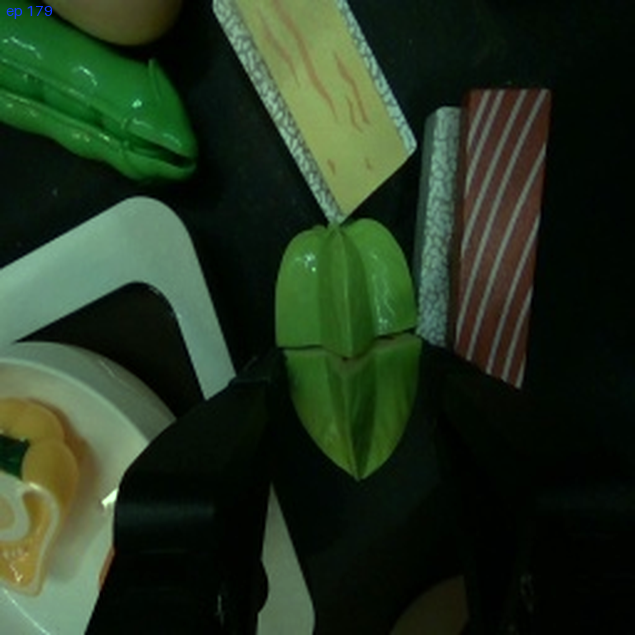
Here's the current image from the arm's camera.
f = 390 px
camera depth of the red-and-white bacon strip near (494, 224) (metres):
0.129
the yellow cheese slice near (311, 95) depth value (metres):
0.123
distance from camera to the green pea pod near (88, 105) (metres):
0.134
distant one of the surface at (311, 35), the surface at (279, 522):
surface at (279, 522)
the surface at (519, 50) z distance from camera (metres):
0.142
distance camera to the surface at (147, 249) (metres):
0.133
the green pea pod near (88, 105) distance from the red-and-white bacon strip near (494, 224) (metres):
0.143
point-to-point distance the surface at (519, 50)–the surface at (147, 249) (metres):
0.144
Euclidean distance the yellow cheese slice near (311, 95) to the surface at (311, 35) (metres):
0.013
